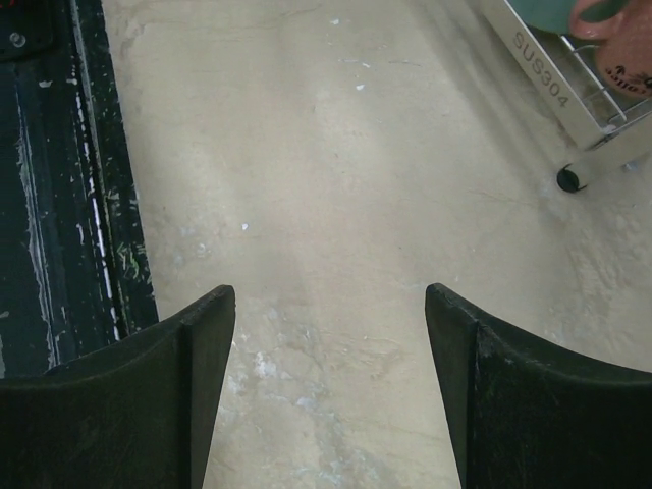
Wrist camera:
1. Hand placement for shoving the handle @ x=583, y=30 toward the gripper: right or left side of it, from the camera's view? Answer in JSON.
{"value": "right"}
2. Nudging the handle @ x=583, y=30 sideways with fingers on its right side in the camera's view: away from the gripper or toward the gripper? Answer in JSON.
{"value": "toward the gripper"}
